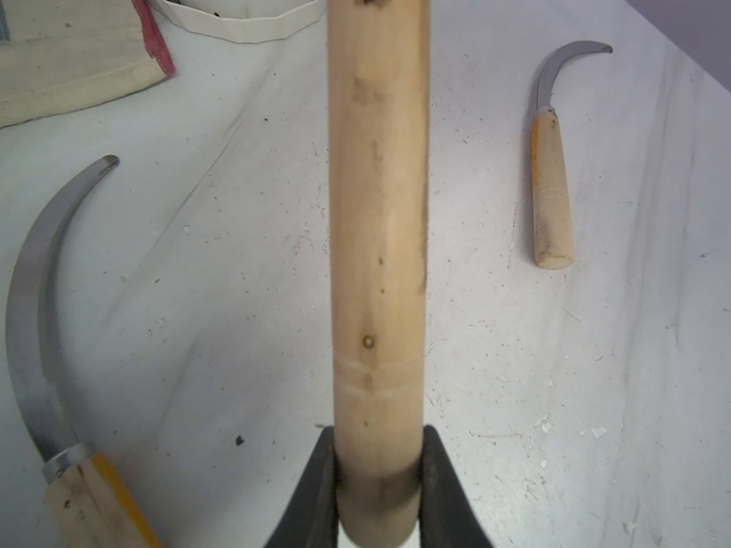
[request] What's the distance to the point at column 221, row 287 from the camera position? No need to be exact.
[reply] The depth is 0.19 m.
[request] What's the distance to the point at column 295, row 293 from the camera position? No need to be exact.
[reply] The depth is 0.19 m.
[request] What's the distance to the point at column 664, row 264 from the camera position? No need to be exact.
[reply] The depth is 0.23 m.
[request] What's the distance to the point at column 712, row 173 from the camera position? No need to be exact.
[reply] The depth is 0.27 m.
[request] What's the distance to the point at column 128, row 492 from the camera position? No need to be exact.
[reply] The depth is 0.15 m.
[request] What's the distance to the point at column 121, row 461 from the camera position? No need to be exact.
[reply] The depth is 0.16 m.
